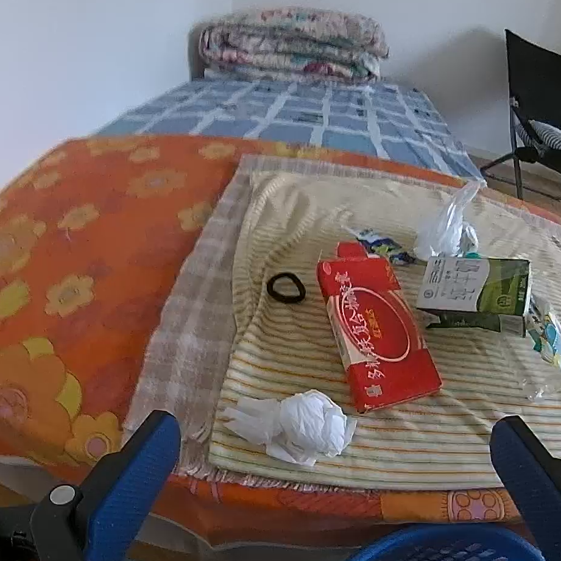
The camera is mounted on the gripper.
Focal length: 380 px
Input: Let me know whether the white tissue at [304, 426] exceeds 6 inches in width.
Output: No.
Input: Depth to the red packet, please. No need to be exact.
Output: It's about 12 inches away.
